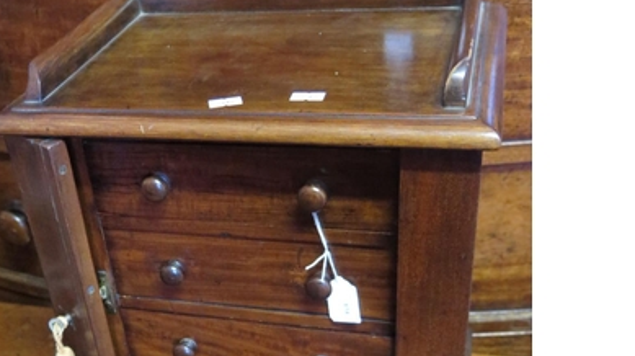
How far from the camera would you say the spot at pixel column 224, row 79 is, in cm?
The distance from the camera to the spot at pixel column 224, row 79 is 82.6 cm.

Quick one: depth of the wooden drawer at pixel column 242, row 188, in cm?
From the viewpoint of this photo, the wooden drawer at pixel column 242, row 188 is 80.8 cm away.

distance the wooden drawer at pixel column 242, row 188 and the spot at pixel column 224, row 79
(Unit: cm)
The vector from the wooden drawer at pixel column 242, row 188 to the spot at pixel column 224, row 79 has a length of 8.0 cm.

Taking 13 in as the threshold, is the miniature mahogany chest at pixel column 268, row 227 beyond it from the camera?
yes

